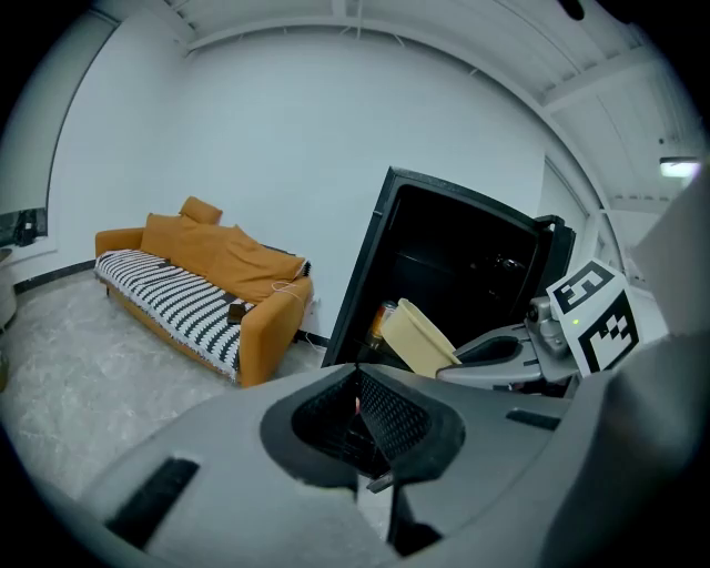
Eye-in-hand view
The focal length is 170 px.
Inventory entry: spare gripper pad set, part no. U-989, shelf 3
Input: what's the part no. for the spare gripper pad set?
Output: The part number is U-989.
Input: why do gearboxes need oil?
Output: Oil cuts friction and wear between the gear teeth and helps carry heat away.
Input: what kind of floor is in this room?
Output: It's a grey floor with a mottled, marble-like look.
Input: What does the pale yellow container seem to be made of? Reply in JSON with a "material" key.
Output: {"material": "plastic"}
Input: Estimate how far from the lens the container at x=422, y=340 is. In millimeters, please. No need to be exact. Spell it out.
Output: one hundred sixty-eight millimetres
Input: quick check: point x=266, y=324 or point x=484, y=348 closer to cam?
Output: point x=484, y=348
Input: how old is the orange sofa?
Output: Can't tell the sofa's age from a photo.
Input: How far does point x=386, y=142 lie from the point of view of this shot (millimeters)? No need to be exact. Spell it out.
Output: eight hundred fourteen millimetres
